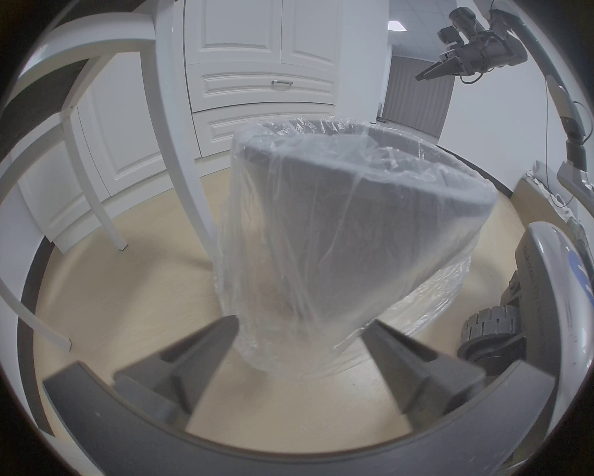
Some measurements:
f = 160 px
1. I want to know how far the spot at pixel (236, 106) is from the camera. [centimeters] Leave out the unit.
50.8
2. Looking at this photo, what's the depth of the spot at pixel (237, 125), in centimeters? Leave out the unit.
56.8
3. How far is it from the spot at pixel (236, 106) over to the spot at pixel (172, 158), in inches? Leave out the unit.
23.4
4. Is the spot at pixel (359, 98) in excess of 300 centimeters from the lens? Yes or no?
No.
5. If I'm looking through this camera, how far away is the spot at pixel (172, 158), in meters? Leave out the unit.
0.133
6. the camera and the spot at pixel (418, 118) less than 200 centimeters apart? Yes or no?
No.
